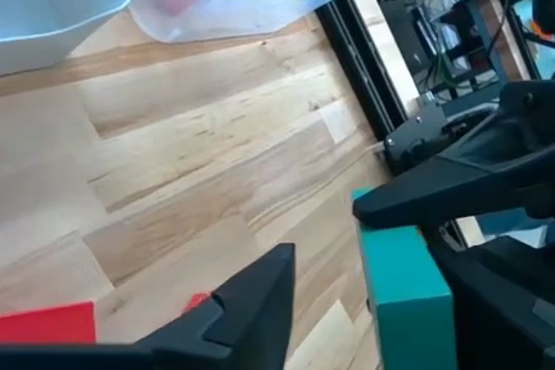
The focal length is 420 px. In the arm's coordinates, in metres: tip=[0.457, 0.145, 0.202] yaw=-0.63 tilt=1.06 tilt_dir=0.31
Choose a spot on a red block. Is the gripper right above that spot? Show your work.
Red block: pixel (61, 324)
Spot straight below the gripper: (366, 265)
Gap right in the image ≈ -0.019 m
Gap up in the image ≈ -0.001 m
Image right, in the arm's axes = (cos(yaw), sin(yaw)) = (cos(-0.63), sin(-0.63)) = (0.808, -0.589)
Image up, in the arm's axes = (-sin(yaw), cos(yaw)) = (0.589, 0.808)
Move = gap right × image right + gap up × image up = -0.019 × (0.808, -0.589) + (-0.001) × (0.589, 0.808) = (-0.016, 0.010) m
Goal = tip + move = (0.457, 0.145) + (-0.016, 0.010) = (0.441, 0.155) m
Distance to move = √((-0.016)² + 0.010²) = 0.019 m
Lined up (within 0.02 m)? 0.019 < 0.02, so yes
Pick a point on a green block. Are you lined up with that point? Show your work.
Green block: pixel (409, 292)
Spot straight below the gripper: (366, 265)
Gap right in the image ≈ -0.014 m, after correcting for the viewing angle (in raw pixels, the point is right of the landing spot)
Gap up in the image ≈ -0.013 m
Image right, in the arm's axes = (cos(yaw), sin(yaw)) = (cos(-0.63), sin(-0.63)) = (0.808, -0.589)
Image up, in the arm's axes = (-sin(yaw), cos(yaw)) = (0.589, 0.808)
Move = gap right × image right + gap up × image up = -0.014 × (0.808, -0.589) + (-0.013) × (0.589, 0.808) = (-0.019, -0.002) m
Goal = tip + move = (0.457, 0.145) + (-0.019, -0.002) = (0.438, 0.143) m
Distance to move = √((-0.019)² + (-0.002)²) = 0.019 m
Lined up (within 0.02 m)? 0.019 < 0.02, so yes
